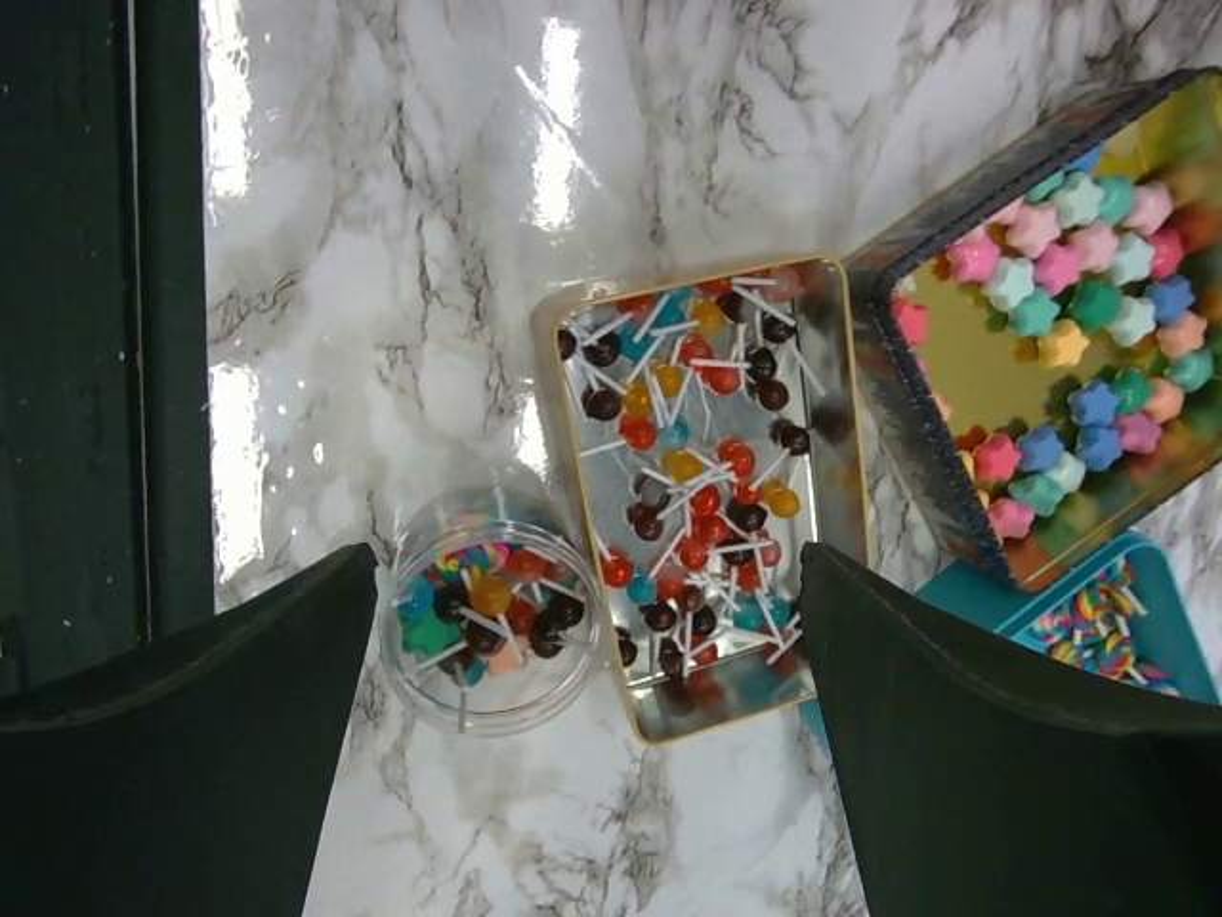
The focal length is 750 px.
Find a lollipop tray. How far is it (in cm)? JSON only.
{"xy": [707, 440], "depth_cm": 34.1}
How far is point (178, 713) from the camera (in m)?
0.081
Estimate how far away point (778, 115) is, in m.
0.309
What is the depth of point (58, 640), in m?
0.298
